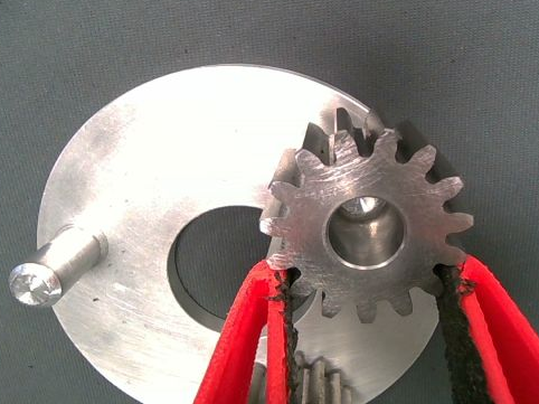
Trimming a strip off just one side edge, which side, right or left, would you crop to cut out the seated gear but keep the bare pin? right
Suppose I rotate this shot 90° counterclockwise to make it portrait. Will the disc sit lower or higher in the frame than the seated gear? lower
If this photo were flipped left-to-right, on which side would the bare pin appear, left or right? right
